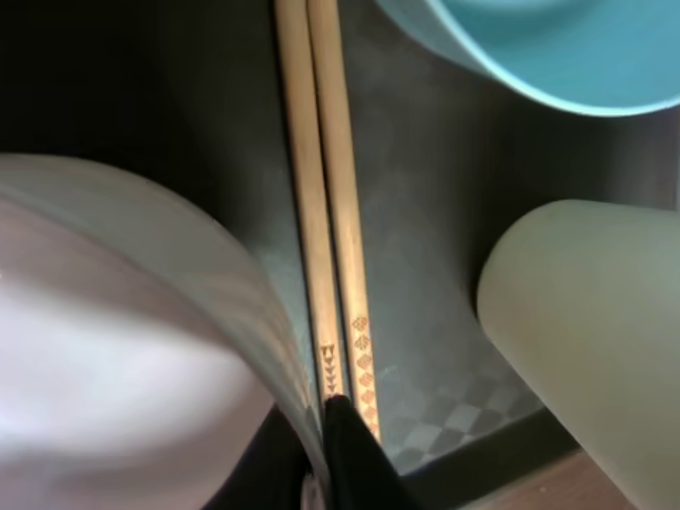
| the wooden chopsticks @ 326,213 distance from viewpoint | 126 millimetres |
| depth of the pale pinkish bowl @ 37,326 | 108 millimetres |
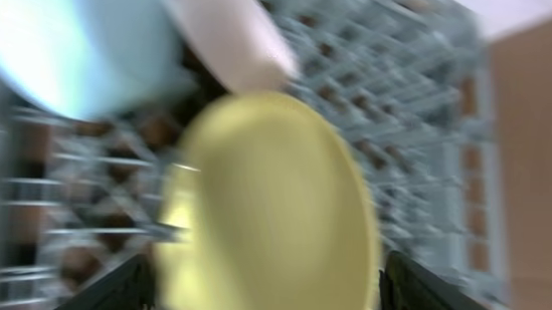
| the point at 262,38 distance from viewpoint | 229 millimetres |
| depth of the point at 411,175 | 434 millimetres |
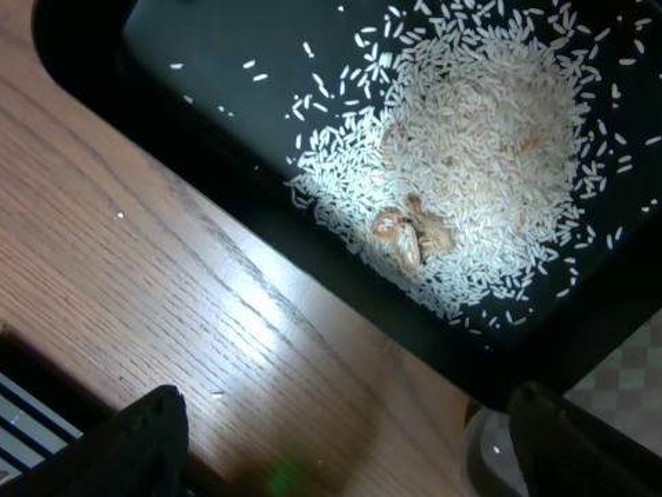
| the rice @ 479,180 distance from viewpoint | 209 millimetres |
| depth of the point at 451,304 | 231 millimetres |
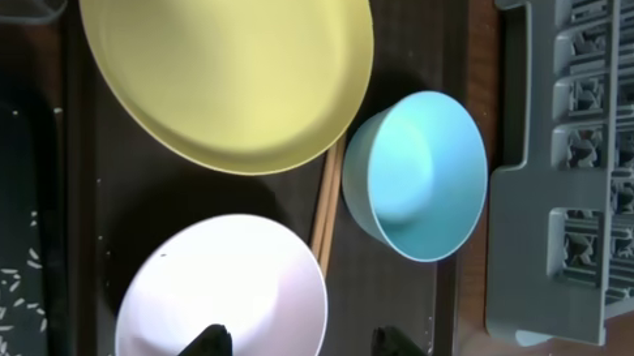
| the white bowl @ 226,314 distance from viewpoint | 267 millimetres |
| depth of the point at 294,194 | 296 millimetres |
